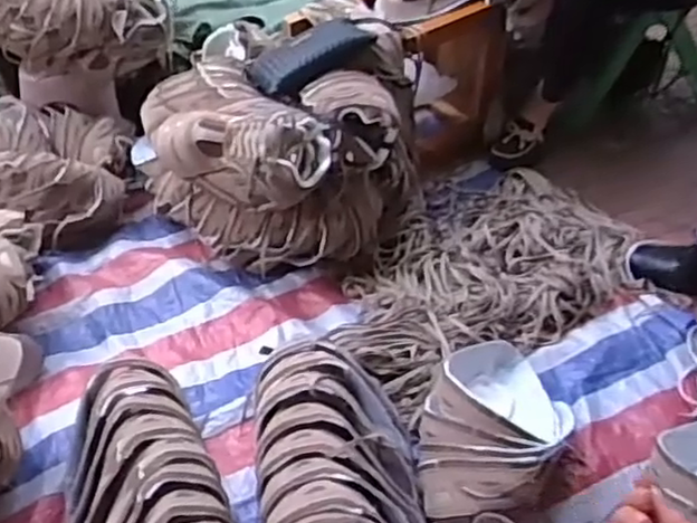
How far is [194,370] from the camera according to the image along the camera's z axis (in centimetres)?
126.9

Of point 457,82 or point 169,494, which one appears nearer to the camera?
point 169,494

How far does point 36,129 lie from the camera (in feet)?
5.079

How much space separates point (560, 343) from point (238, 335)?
567 millimetres

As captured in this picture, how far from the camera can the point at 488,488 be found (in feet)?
3.215

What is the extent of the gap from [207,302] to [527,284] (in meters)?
0.579

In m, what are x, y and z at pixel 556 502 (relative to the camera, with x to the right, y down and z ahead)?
(0.300, 0.359, 1.129)

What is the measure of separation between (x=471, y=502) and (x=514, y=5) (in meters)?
0.941

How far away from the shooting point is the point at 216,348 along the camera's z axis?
130.2 centimetres

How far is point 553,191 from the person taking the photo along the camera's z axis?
1656 millimetres

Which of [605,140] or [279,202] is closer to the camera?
[279,202]

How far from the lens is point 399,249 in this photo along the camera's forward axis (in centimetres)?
146.3

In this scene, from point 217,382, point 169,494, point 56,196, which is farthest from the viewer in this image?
point 56,196

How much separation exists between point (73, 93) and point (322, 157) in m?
0.713

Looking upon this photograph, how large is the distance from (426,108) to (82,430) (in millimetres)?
1181

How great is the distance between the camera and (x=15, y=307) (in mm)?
1181

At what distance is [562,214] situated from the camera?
1.577 meters

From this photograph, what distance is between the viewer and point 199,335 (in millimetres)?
1318

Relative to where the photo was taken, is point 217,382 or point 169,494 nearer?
point 169,494

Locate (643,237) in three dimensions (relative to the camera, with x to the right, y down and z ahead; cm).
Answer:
(55.2, -4.0, 152.4)

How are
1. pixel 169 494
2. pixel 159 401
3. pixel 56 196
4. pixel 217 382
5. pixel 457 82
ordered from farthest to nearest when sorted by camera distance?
pixel 457 82 → pixel 56 196 → pixel 217 382 → pixel 159 401 → pixel 169 494

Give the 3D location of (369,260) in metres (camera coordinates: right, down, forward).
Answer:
(0.031, 0.002, 1.464)

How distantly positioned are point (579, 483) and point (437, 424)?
246 millimetres
